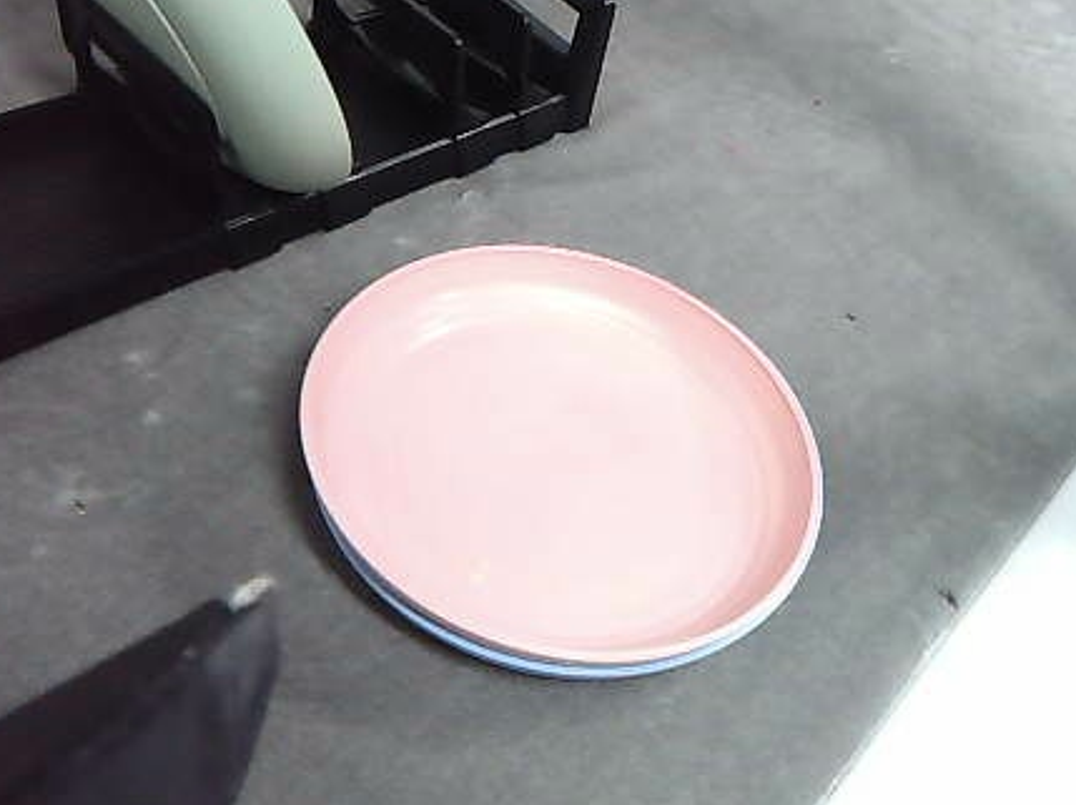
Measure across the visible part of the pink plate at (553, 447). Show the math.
Physical span ≈ 20.0 cm
Edges: (306, 371), (813, 540)
Span in the image = √((813 − 306)² + (540 − 371)²) = 534 px
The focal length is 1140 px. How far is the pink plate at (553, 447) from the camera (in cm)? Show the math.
Depth = focal length × physical span ÷ span in the image = 1140 × 20.0 ÷ 534 = 42.7 cm
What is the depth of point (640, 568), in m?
0.436
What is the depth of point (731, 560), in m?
0.445
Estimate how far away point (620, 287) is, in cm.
51.5
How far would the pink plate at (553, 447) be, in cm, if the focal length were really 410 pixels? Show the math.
Depth = focal length × physical span ÷ span in the image = 410 × 20.0 ÷ 534 = 15.4 cm
